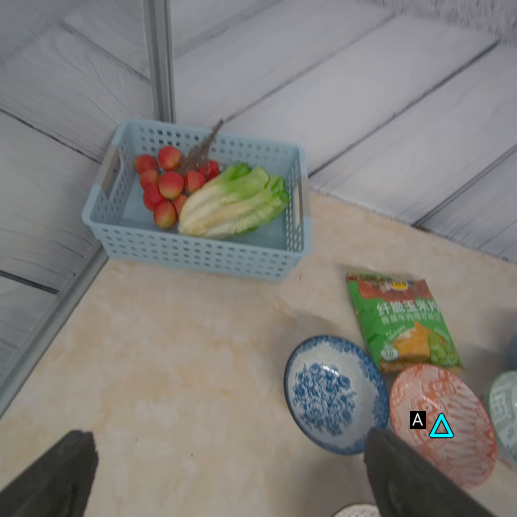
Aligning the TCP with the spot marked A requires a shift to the right.
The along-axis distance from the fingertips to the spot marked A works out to 0.168 m.
